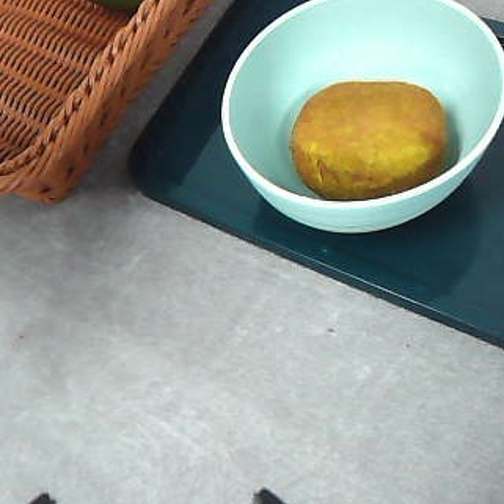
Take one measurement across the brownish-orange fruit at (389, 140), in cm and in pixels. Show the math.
True size ~ 6.7 cm
Edge pixels: (291, 140), (446, 140)
Size in the image = 446 - 291 = 155 px
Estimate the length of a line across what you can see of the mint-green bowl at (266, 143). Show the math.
True size ~ 12.0 cm
Edge pixels: (267, 201), (463, 6)
Size in the image = sqrt((463 - 267)**2 + (201 - 6)**2) = 276 px
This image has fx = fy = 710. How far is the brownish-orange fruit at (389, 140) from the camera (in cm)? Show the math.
Distance = focal length * true size / size in the image = 710 * 6.7 / 155 = 30.7 cm
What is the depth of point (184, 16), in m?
0.408
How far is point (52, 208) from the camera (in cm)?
40.9
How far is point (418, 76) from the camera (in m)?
0.345
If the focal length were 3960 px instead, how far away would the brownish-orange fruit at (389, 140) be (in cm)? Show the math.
Distance = focal length * true size / size in the image = 3960 * 6.7 / 155 = 171.2 cm
